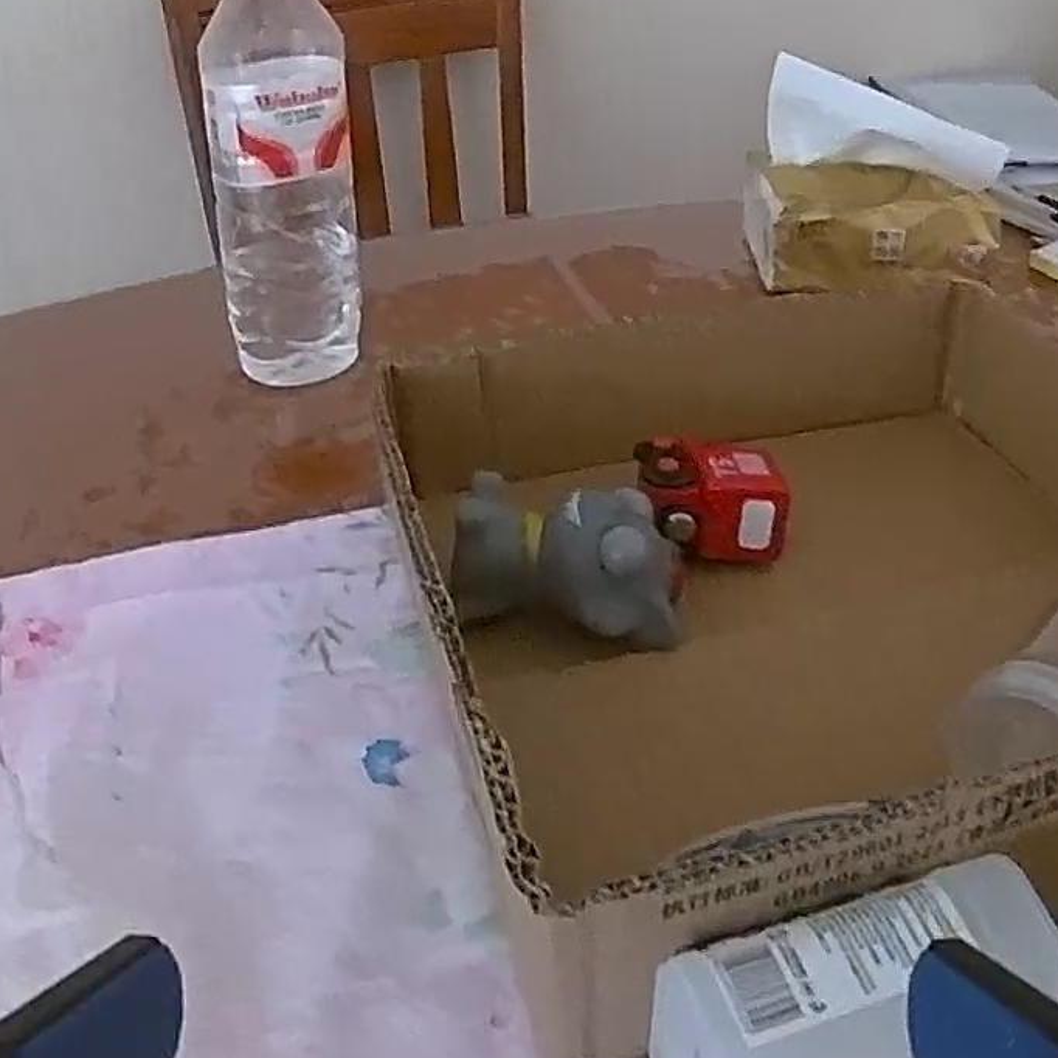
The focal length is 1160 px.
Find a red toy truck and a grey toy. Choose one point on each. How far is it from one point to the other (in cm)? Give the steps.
Red toy truck: pixel (717, 498), depth ~ 37.7 cm
Grey toy: pixel (588, 562), depth ~ 34.6 cm
Offset in the image plane ~ 5.0 cm
Depth offset = 37.7 - 34.6 = 3.1 cm
Distance = sqrt(offset in the image plane**2 + depth offset**2) = sqrt(5.0**2 + 3.1**2) = 5.9 cm
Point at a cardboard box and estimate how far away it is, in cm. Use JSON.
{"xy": [760, 771], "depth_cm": 32.7}
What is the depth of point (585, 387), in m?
0.428
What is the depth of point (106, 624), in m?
0.398
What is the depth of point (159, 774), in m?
0.346
